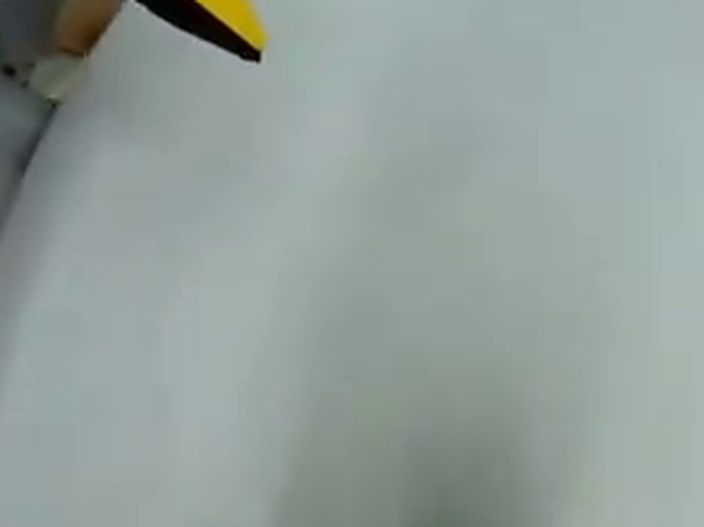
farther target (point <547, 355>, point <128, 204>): Point <128, 204>.
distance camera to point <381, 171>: 168mm.
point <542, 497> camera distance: 122mm.
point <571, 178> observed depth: 156mm.
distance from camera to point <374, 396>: 141mm.
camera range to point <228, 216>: 172mm.
